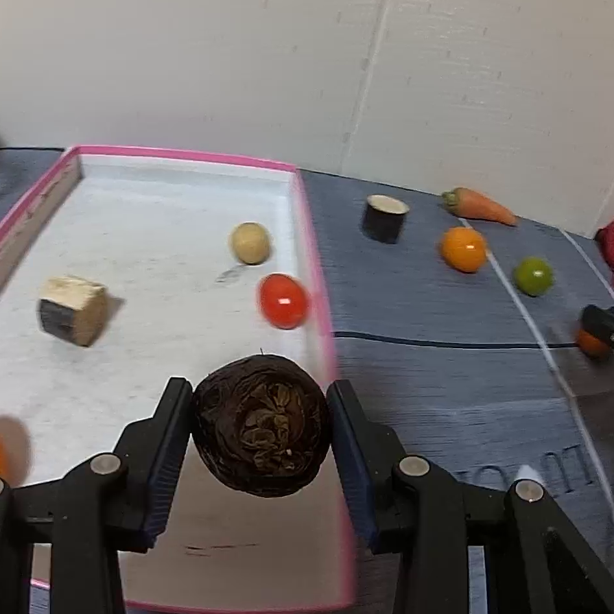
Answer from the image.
Q1. If a cloth is pulled across the picture starting from the left edge, which gets covered first: the tan cut chunk or the red tomato near 283,300?
A1. the tan cut chunk

Q2. Trimming the picture strip by strip from its top, does the dark brown wrinkled round fruit near 262,425 survive longer than the tan cut chunk?
A2. yes

Q3. Turned upside down by a half turn, would the image show the tan cut chunk in its right half?
A3. yes

Q4. Would the camera flash's light be stronger by the time it reached the dark brown wrinkled round fruit near 262,425 than at the tan cut chunk?
A4. yes

Q5. Leaving out the nearer of the small tan fruit near 250,242 and the dark brown wrinkled round fruit near 262,425 to the camera, is the dark brown wrinkled round fruit near 262,425 the one left?
A5. no

